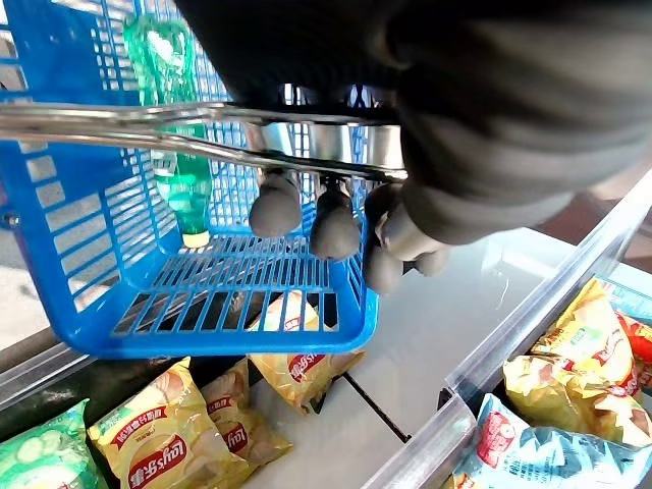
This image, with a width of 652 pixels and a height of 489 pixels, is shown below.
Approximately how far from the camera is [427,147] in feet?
0.212

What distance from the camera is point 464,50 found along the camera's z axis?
4.8 cm

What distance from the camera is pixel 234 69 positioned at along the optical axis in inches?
3.17

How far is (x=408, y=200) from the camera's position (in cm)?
8.4

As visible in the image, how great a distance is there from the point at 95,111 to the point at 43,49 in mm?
161

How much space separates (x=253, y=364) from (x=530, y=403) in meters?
0.560

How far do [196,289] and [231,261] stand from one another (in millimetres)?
58

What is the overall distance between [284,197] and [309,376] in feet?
2.031

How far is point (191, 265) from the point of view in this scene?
0.376 metres

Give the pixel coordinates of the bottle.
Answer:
(171, 157)

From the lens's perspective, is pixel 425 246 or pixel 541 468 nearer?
pixel 425 246

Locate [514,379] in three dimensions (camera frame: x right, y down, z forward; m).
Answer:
(0.258, 0.166, 0.455)

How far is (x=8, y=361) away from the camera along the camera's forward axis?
1.789 ft

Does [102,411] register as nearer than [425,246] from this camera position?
No

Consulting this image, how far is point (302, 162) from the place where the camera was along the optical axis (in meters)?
0.118

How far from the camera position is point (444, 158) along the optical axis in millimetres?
63

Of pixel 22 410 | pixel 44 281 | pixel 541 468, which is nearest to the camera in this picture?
pixel 44 281

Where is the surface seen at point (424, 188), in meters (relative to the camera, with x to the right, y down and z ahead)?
(0.021, -0.017, 0.075)
